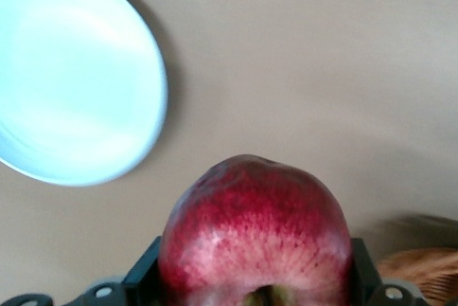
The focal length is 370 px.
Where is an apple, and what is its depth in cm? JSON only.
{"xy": [255, 260], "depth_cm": 11.4}
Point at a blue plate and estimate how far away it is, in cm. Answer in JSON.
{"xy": [72, 83], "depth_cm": 34.0}
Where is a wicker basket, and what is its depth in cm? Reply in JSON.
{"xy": [450, 282], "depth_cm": 38.1}
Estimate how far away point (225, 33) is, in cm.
32.9
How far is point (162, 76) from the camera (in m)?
0.317
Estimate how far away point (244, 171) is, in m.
0.132
